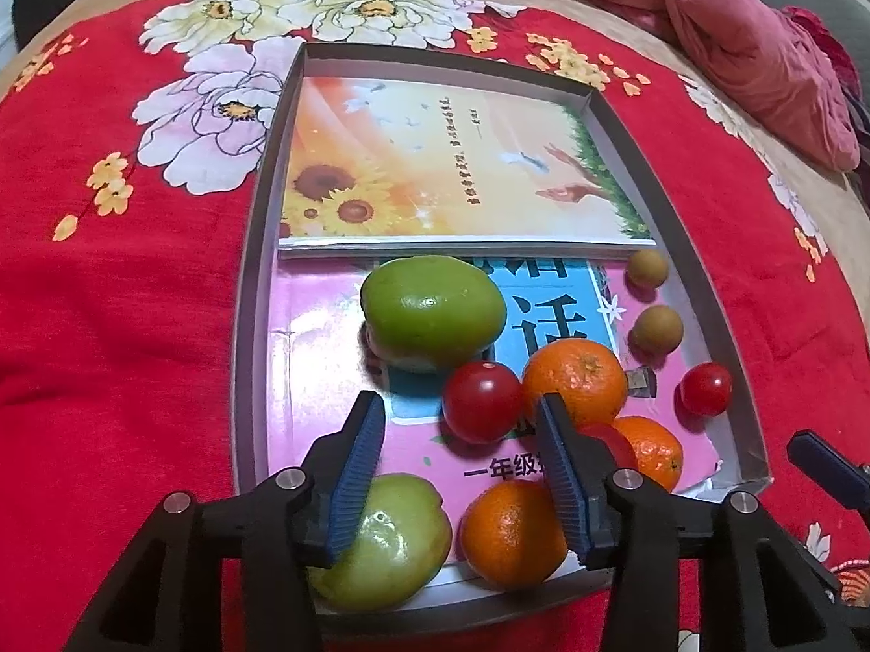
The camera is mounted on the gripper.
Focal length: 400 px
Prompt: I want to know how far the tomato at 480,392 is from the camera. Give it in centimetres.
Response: 13.8 centimeters

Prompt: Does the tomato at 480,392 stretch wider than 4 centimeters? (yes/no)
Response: No

